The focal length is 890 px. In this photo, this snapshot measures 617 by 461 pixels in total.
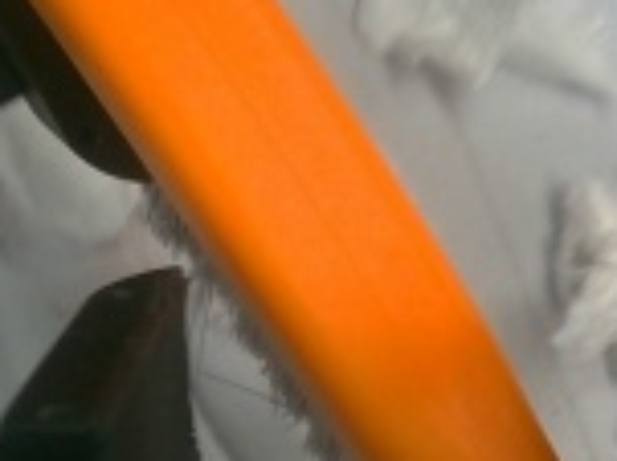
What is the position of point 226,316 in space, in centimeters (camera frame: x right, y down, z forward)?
(-1.8, 2.0, 20.2)

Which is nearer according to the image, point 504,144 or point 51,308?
point 51,308

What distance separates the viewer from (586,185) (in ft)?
0.743

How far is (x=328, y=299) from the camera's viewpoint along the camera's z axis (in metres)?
0.084

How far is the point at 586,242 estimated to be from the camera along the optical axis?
0.218 metres

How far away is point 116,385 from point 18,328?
0.129 m

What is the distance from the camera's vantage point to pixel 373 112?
230mm

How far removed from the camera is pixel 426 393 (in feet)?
0.275

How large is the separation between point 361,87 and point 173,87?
0.133 meters

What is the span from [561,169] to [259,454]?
0.107 m

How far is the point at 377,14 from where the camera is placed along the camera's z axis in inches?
9.49

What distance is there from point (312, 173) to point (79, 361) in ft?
0.091

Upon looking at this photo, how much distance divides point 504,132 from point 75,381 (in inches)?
6.90

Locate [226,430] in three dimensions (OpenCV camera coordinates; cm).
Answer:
(-1.8, 4.4, 19.3)

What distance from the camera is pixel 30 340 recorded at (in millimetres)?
195

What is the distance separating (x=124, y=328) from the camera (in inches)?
3.42

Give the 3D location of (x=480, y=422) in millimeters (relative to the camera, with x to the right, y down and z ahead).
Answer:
(17, 19, 84)

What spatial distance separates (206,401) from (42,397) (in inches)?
4.84

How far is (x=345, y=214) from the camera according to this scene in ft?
0.278
